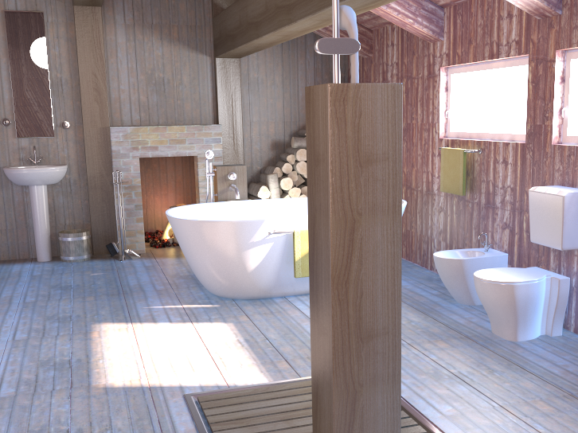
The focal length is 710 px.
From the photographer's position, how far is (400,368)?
96.5 inches

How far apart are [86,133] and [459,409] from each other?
5.15 m

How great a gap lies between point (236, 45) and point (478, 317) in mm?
3339

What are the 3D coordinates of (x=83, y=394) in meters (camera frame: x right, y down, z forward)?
(-1.05, 0.91, 3.61)

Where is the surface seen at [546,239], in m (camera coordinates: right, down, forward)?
(1.60, 0.14, 4.31)

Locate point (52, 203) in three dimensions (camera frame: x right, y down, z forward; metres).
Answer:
(-2.40, -0.13, 7.28)

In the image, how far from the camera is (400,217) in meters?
2.38

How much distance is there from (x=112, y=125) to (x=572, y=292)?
4.88 meters

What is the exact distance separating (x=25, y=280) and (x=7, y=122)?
1688 mm

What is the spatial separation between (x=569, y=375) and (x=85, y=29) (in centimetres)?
556

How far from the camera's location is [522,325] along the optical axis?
4199mm

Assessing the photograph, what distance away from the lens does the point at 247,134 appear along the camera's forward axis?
305 inches

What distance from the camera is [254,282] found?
5256 millimetres

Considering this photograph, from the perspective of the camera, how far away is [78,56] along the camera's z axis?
23.3ft

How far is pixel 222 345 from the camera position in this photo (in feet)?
14.2

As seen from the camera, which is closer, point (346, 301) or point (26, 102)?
point (346, 301)

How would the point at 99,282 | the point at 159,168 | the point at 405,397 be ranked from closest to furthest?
1. the point at 405,397
2. the point at 99,282
3. the point at 159,168

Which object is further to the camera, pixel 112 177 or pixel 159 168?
pixel 159 168

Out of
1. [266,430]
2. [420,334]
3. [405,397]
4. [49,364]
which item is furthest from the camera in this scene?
[420,334]

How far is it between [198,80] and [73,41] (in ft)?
4.18

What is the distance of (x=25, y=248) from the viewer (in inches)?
286

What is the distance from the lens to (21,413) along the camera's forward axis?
3.40 m

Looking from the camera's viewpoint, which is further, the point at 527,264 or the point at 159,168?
the point at 159,168
